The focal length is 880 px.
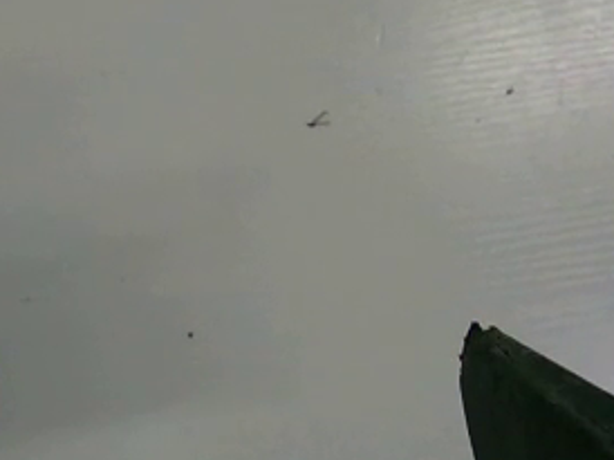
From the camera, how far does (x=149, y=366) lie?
1.146ft

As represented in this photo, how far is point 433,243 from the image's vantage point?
34.3 cm

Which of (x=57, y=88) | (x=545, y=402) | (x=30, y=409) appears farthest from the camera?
(x=30, y=409)

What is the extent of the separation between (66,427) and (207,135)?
133mm

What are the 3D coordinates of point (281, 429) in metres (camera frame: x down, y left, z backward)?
(0.081, 0.011, -0.355)

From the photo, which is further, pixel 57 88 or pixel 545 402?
pixel 57 88

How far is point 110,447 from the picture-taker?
1.164 feet

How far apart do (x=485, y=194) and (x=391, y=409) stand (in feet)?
0.30

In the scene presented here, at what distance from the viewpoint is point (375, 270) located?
345 mm

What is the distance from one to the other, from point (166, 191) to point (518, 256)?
5.42 inches

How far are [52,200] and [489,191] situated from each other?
16.8 cm

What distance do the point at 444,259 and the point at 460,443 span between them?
76mm

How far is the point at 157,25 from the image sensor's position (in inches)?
12.87

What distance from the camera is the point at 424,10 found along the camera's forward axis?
329 mm

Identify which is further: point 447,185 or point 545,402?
point 447,185

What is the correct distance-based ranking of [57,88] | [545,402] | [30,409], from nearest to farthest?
[545,402] → [57,88] → [30,409]

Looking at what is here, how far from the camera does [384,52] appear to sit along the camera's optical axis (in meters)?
0.33

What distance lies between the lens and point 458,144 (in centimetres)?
33.8

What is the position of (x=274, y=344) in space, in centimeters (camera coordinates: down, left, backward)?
(4.5, 1.3, -34.9)

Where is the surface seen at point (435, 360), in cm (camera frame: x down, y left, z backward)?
(5.1, -5.0, -35.1)

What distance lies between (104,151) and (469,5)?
147mm

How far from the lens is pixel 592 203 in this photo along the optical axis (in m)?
0.34
